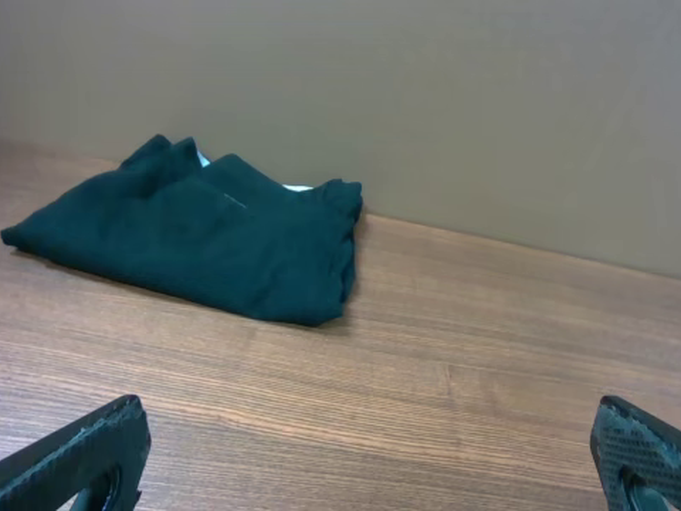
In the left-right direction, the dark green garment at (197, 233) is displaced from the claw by 165 mm to the left.
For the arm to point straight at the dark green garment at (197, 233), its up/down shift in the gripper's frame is 98 mm down.
